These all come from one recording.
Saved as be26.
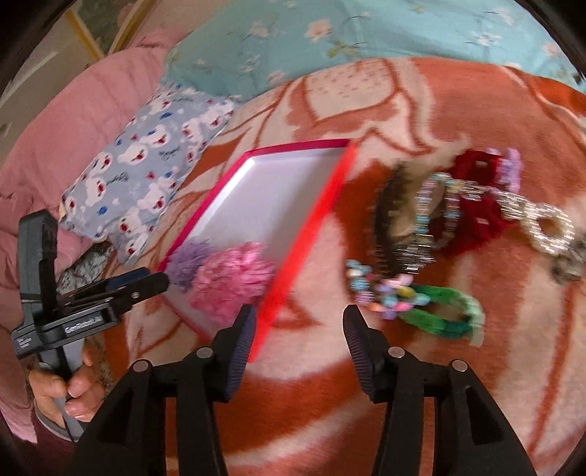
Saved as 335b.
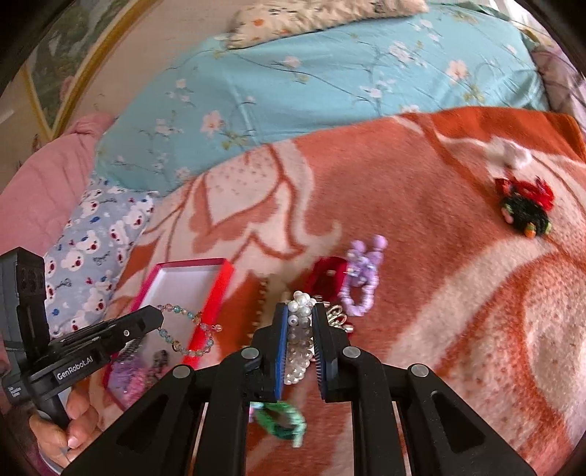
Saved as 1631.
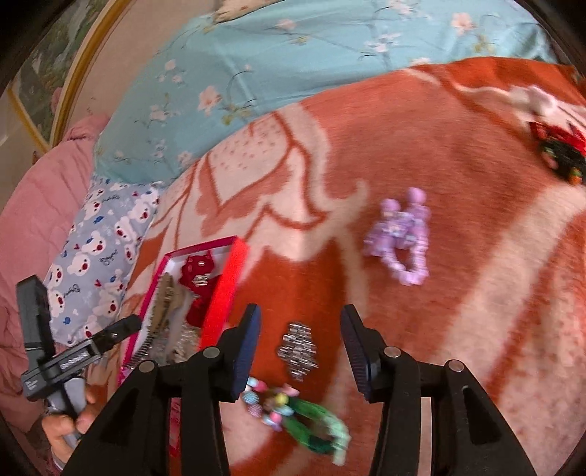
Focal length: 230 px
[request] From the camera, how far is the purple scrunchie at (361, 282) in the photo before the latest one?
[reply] about 0.233 meters
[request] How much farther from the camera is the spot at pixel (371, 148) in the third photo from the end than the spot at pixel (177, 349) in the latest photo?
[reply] 0.043 meters
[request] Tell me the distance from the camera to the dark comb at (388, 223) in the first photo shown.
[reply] about 0.196 meters
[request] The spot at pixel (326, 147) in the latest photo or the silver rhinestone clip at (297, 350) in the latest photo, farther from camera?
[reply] the spot at pixel (326, 147) in the latest photo
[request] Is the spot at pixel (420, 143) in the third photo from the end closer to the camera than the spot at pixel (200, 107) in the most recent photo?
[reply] yes
